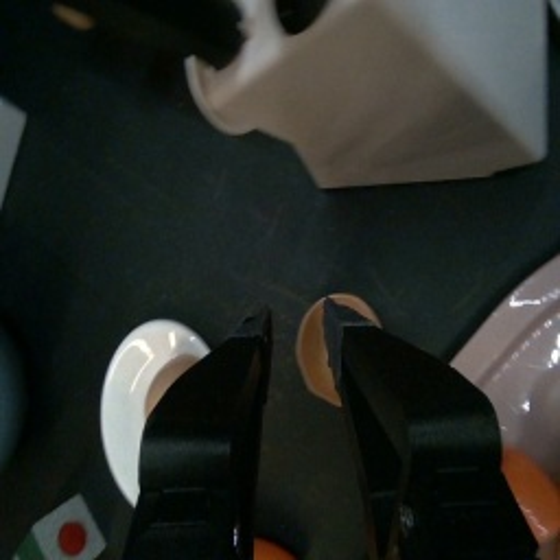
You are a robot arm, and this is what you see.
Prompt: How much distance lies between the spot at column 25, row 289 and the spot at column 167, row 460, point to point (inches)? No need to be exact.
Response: approx. 11 in

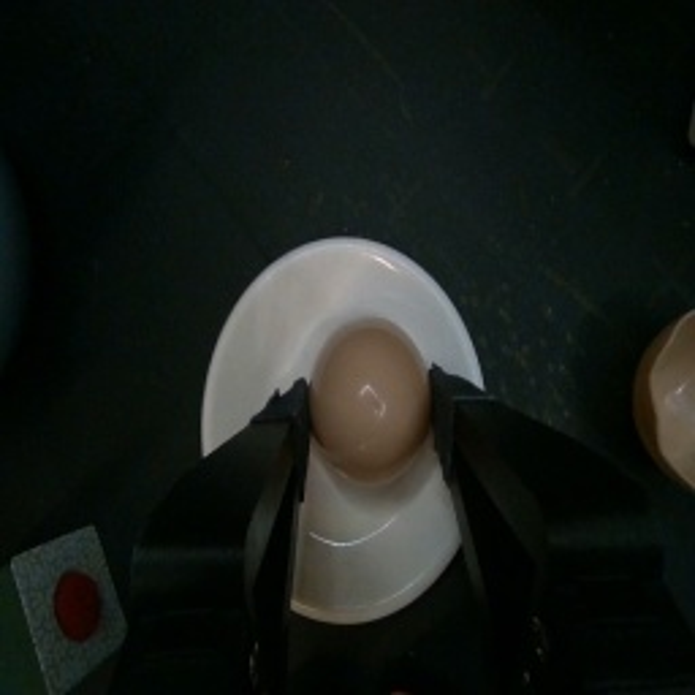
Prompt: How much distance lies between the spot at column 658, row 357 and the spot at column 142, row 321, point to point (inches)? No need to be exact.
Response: approx. 7 in

